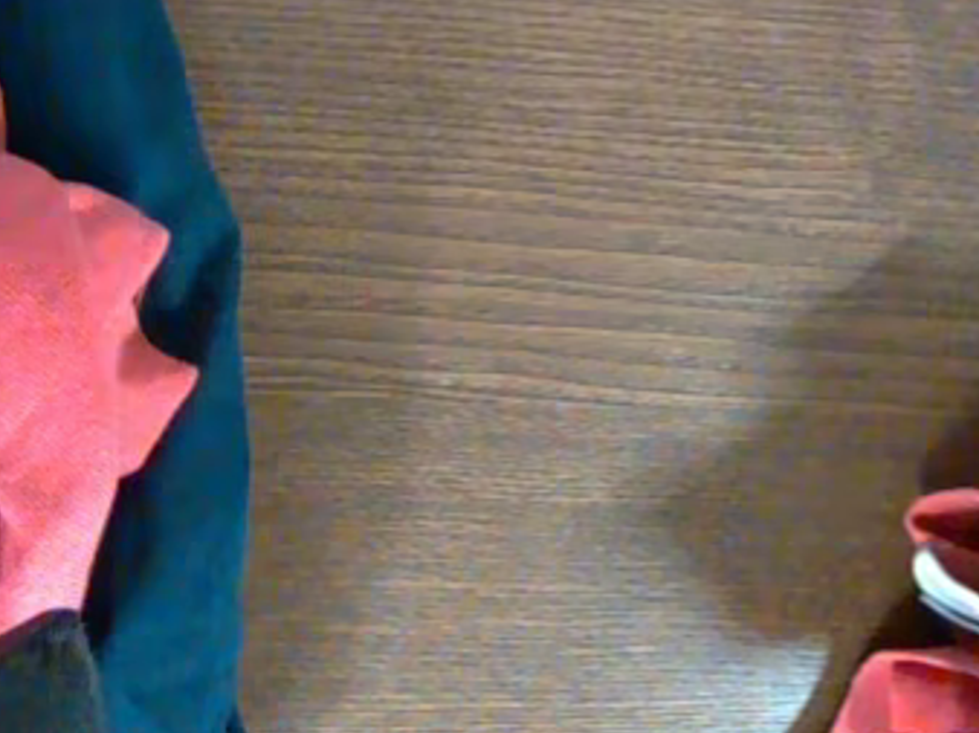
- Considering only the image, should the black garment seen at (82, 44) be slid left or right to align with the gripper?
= right
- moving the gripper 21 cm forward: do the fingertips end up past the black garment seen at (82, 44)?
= Yes.
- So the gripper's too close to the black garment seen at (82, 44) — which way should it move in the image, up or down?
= down
